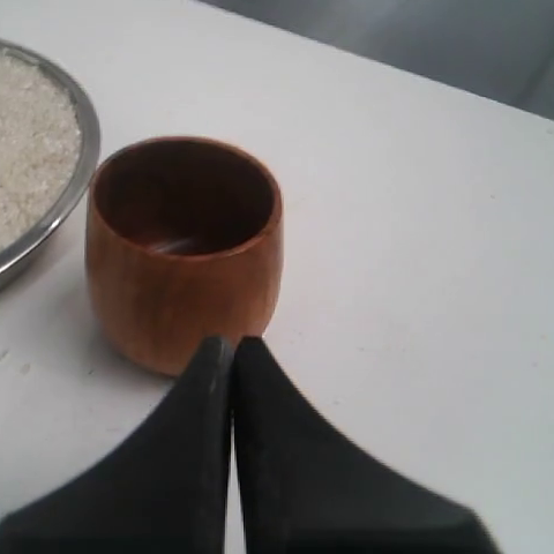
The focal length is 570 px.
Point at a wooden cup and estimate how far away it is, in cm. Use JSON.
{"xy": [185, 212], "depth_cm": 23.8}
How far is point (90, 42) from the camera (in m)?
0.417
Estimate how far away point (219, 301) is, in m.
0.183
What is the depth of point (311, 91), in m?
0.398
